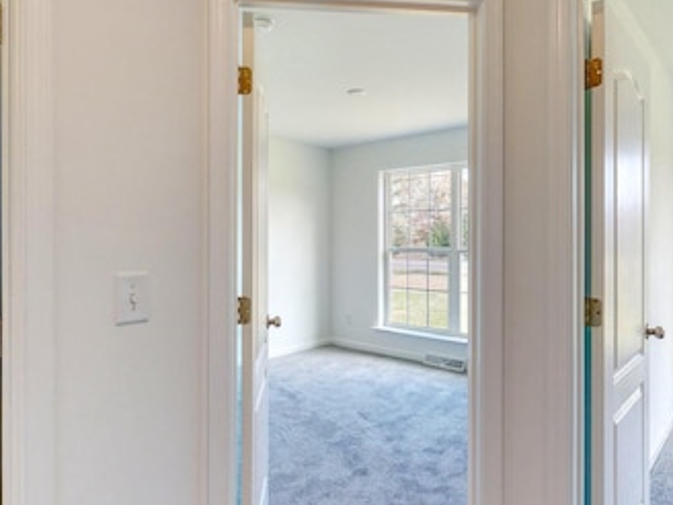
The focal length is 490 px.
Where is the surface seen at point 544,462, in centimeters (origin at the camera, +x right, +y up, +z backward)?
(61, -61, -144)

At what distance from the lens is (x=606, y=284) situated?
1472 millimetres

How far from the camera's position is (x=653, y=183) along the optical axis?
2873 millimetres

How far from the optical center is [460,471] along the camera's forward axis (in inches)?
111

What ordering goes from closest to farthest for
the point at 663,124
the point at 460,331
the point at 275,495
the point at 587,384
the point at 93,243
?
the point at 93,243, the point at 587,384, the point at 275,495, the point at 663,124, the point at 460,331

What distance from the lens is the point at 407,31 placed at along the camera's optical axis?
2549 mm

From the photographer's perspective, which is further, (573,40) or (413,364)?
(413,364)

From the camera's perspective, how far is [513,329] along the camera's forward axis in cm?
148

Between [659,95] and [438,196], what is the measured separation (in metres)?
2.43

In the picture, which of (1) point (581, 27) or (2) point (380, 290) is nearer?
(1) point (581, 27)

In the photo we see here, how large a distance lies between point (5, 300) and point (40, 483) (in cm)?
41

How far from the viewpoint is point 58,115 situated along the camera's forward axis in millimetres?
1119

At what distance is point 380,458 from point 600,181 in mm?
2176

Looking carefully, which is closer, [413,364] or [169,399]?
[169,399]

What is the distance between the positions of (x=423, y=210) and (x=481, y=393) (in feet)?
12.9

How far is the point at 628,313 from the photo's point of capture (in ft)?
5.64

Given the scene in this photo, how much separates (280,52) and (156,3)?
5.51 ft

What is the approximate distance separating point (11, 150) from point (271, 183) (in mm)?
4253

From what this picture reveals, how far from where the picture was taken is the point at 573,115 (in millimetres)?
1365

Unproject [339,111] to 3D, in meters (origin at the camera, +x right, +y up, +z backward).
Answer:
(0.04, 1.21, -4.20)

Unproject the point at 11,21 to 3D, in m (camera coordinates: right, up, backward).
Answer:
(-0.69, 0.50, -1.07)

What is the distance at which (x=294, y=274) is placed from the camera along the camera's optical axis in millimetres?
5606

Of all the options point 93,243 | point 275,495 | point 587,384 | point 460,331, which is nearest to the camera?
point 93,243
